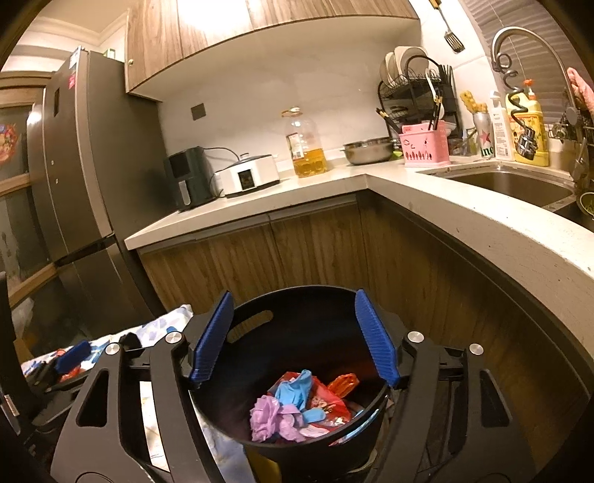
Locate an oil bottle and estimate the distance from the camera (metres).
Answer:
(306, 145), 0.975 metres

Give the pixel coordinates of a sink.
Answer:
(512,182)

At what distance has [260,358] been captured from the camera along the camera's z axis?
0.318 metres

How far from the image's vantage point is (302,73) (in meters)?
1.034

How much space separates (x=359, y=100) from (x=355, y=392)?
1.315m

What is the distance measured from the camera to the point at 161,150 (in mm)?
1130

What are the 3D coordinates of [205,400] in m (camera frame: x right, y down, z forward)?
(-0.100, 0.184, 0.190)

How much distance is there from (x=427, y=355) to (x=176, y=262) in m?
0.913

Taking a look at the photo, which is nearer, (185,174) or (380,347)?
(380,347)

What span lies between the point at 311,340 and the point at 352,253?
0.491 m

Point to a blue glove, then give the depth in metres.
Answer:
(295,392), 0.307 metres

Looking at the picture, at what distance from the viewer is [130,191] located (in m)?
0.842

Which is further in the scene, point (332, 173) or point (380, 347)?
point (332, 173)

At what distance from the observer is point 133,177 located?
0.877 m

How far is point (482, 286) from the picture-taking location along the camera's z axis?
221 mm

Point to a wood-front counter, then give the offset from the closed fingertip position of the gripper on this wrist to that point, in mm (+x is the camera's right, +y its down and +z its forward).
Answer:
(260,201), offset (-109, -149, 580)

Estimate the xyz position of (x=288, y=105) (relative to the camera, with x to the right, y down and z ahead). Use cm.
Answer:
(-3.1, -72.6, 110.4)

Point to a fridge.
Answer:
[85,167]

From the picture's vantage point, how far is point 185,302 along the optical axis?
0.880 meters

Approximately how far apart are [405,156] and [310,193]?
1.115ft

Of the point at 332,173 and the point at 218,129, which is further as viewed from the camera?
the point at 218,129

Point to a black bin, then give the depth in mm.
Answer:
(297, 320), 328 mm

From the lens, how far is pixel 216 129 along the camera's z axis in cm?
115.1
